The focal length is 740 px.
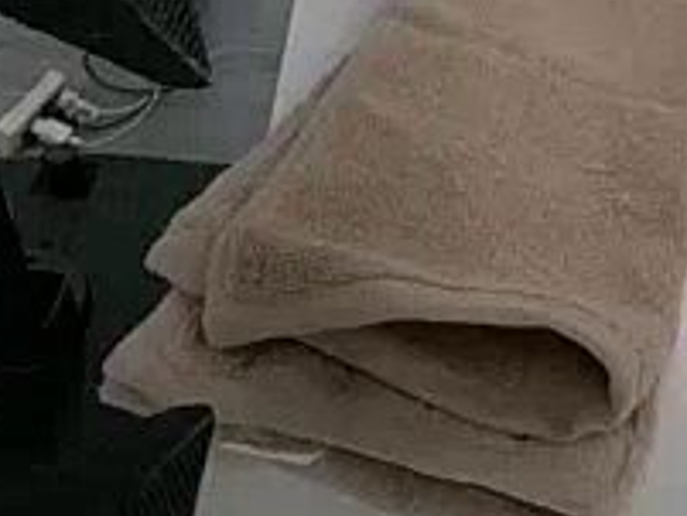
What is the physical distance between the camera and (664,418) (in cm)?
24.4

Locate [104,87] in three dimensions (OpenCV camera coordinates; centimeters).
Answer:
(-46.5, -34.3, 159.6)

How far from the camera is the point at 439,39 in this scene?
34.0cm

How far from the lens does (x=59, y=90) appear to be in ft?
4.92

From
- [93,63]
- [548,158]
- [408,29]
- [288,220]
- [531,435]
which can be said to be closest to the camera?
[531,435]

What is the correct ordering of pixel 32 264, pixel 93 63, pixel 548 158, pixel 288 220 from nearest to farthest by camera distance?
pixel 288 220, pixel 548 158, pixel 32 264, pixel 93 63

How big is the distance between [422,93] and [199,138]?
1.26 meters

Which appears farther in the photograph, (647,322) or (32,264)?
(32,264)

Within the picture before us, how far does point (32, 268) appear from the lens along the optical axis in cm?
77.2

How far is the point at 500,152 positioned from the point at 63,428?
1.904 feet

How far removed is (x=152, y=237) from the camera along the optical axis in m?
0.91

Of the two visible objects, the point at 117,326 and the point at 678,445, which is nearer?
the point at 678,445

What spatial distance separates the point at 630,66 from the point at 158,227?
67.0cm

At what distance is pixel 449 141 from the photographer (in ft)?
0.96

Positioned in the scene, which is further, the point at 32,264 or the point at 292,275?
the point at 32,264

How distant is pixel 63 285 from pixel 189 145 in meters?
0.78

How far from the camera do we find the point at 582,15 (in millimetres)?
373

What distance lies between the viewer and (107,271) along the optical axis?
2.857 ft

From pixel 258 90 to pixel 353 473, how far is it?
1.47 meters

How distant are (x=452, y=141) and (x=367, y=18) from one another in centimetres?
13.3

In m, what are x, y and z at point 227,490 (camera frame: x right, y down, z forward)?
(-0.032, 0.067, 0.225)

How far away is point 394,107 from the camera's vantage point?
30.2 centimetres

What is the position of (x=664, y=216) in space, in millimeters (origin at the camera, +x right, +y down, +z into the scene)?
(124, -16, 271)
